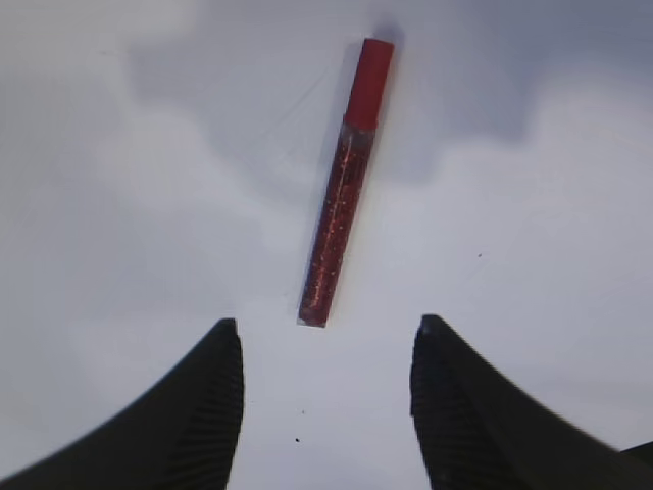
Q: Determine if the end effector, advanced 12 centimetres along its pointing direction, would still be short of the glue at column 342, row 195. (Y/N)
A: N
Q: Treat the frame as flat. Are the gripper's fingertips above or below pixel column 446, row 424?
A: above
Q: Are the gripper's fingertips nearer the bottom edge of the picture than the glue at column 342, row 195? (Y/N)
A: Y
